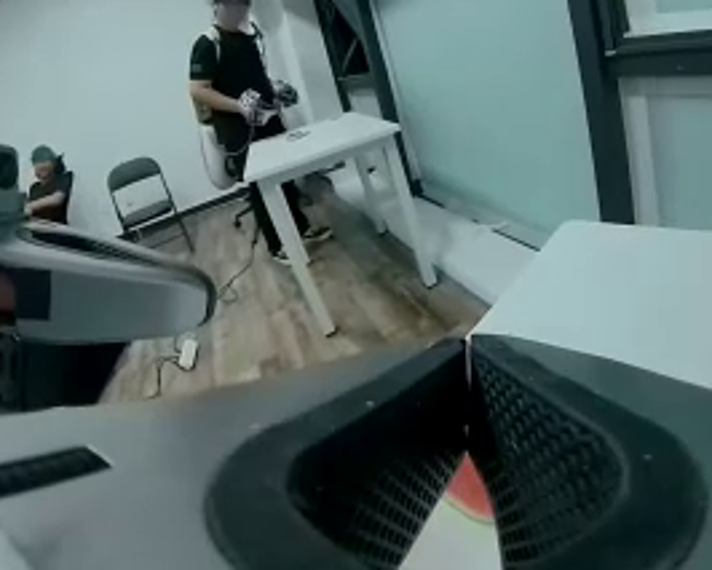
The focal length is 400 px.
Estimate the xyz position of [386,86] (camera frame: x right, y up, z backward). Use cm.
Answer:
(15.0, 119.8, -229.8)

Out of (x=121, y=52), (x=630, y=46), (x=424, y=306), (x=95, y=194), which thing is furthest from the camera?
(x=95, y=194)

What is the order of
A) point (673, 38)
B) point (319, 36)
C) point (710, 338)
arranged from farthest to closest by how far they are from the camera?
point (319, 36), point (673, 38), point (710, 338)

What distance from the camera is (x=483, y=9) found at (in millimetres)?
1201

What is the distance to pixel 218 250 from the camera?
324.5 centimetres

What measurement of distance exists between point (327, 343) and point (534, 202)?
1.04m

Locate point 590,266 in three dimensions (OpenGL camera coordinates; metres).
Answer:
(0.262, 0.009, -0.419)

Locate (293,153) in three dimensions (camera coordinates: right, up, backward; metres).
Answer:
(-0.266, 0.506, -1.597)

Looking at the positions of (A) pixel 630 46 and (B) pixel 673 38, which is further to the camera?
(A) pixel 630 46

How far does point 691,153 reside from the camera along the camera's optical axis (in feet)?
2.52

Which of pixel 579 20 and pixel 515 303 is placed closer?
pixel 515 303

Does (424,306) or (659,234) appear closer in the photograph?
(659,234)

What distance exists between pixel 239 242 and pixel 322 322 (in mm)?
1703

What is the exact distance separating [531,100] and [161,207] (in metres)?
3.28

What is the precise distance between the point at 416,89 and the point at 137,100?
119.34 inches

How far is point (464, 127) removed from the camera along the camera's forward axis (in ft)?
5.79

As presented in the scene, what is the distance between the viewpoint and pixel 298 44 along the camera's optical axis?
116.68 inches

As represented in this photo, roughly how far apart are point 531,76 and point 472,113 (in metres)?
0.48

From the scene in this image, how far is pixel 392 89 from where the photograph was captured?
230.7 centimetres

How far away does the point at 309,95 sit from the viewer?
124.02 inches

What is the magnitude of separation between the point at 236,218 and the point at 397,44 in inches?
89.15

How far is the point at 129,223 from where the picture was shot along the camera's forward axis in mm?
3505

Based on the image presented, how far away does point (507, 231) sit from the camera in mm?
1837
